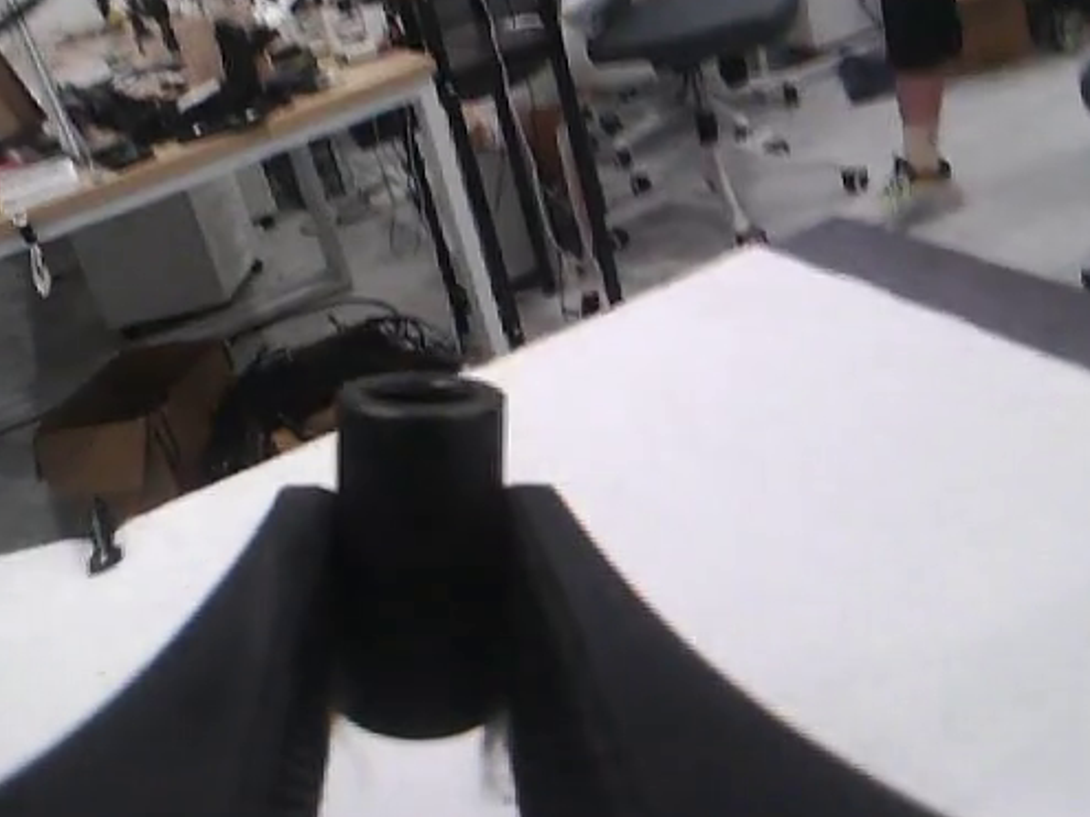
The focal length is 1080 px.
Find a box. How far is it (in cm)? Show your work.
Location: (122, 441)
Endpoints: (38, 473), (223, 394)
Apparent size = √((223 - 38)² + (473 - 394)²) = 201 px
True size ≈ 37.0 cm
Distance from the camera = focal length × true size / apparent size = 1080 × 37.0 / 201 = 198.8 cm
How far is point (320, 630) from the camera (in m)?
0.10
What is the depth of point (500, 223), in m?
2.55
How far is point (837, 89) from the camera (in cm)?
336.3
